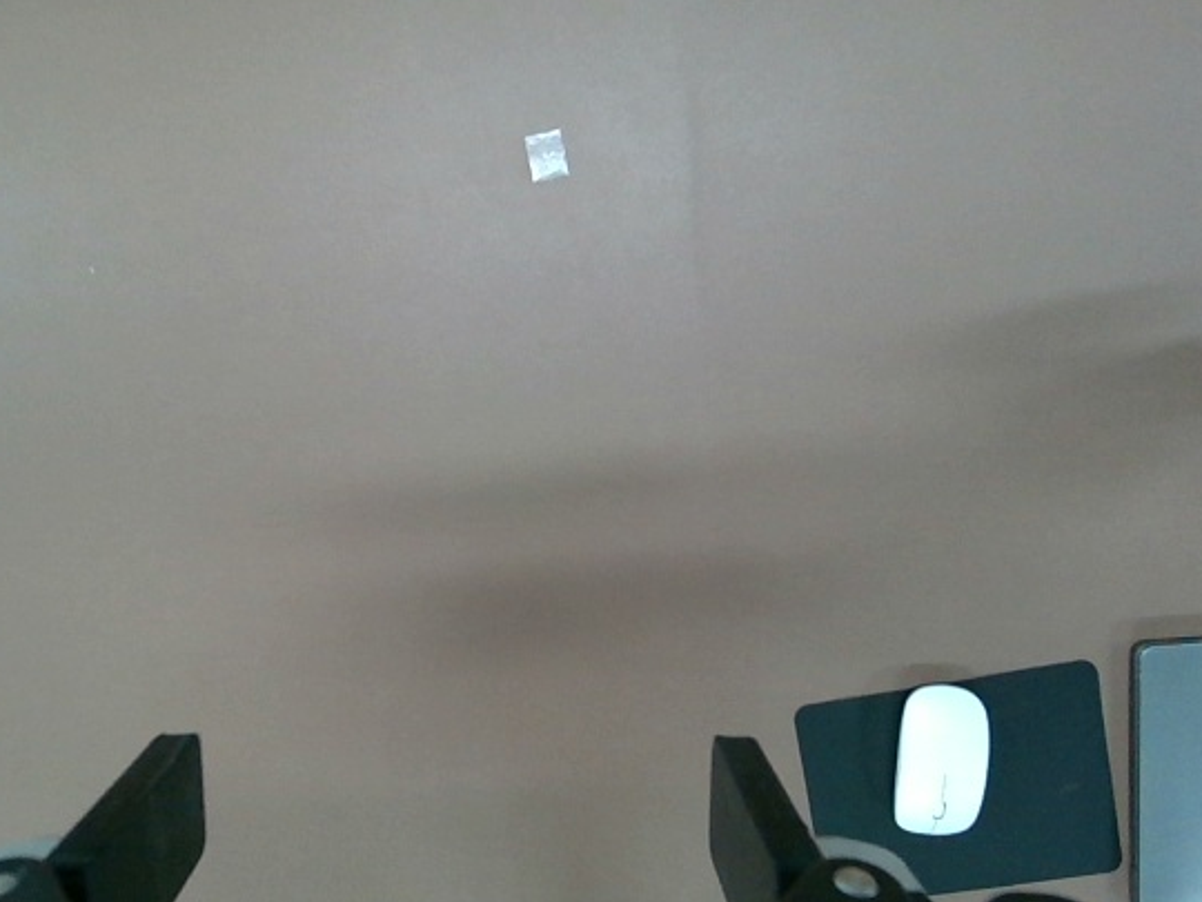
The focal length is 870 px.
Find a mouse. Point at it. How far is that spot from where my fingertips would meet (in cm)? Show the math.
Where the fingertips would meet: pixel (458, 756), depth ≈ 16.4 cm
Mouse: pixel (942, 753), depth ≈ 59.6 cm
Ahead = object depth - fingertip depth = 59.6 - 16.4 = 43.2 cm
Right of the fingertips ≈ 31.0 cm
Down from the fingertips ≈ 16.3 cm
Total distance = √(ahead² + right² + down²) = √(43.2² + 31.0² + 16.3²) = 55.6 cm
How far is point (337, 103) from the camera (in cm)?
57.0
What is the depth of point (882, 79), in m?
0.539
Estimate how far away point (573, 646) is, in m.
0.619
